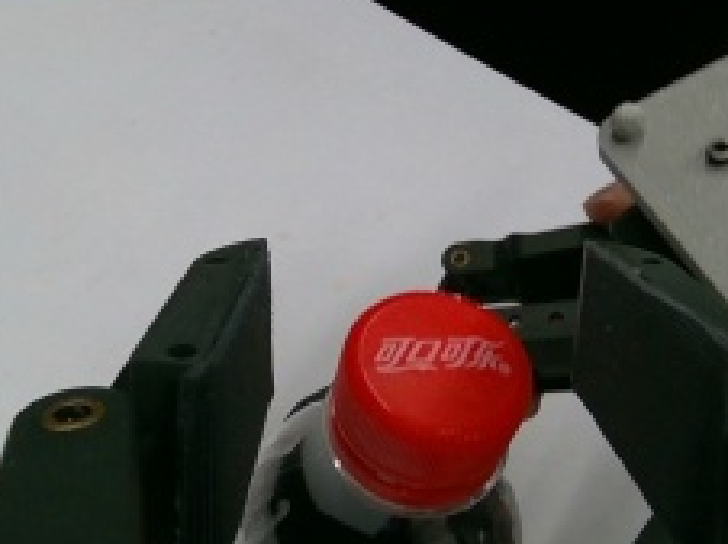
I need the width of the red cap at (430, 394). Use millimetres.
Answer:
28 millimetres
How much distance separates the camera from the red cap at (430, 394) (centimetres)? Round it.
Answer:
10 centimetres
